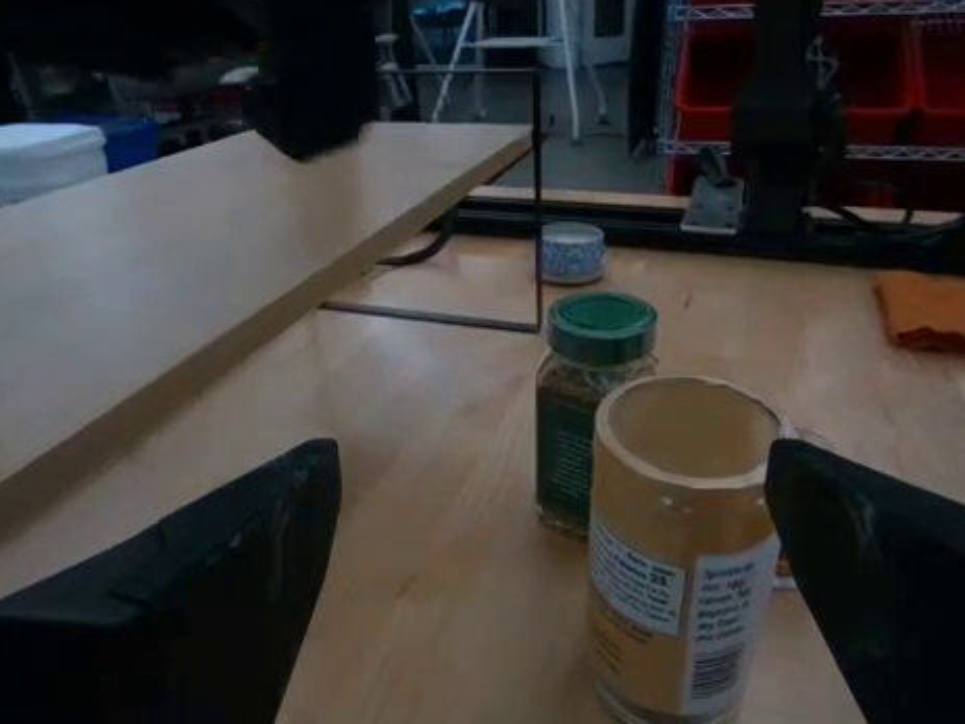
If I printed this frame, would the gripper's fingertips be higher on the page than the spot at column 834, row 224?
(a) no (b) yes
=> (a) no
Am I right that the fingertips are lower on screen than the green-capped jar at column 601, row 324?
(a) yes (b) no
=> (a) yes
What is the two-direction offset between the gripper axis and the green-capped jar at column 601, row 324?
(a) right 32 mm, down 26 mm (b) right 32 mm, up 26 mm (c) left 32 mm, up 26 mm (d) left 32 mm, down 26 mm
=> (a) right 32 mm, down 26 mm
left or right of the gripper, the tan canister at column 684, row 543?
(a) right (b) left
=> (a) right
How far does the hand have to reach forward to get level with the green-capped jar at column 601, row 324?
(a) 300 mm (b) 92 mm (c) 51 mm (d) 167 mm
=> (d) 167 mm
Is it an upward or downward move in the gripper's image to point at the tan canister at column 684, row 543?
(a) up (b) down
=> (b) down
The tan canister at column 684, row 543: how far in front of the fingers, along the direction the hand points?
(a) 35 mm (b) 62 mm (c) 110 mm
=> (b) 62 mm
